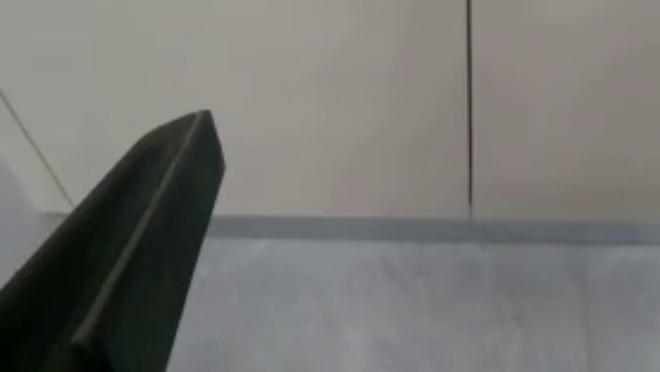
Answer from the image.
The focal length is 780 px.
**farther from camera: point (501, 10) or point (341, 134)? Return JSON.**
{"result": "point (341, 134)"}

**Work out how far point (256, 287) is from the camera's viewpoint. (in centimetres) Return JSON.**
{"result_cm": 93.2}

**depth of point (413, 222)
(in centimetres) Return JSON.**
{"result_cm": 91.5}

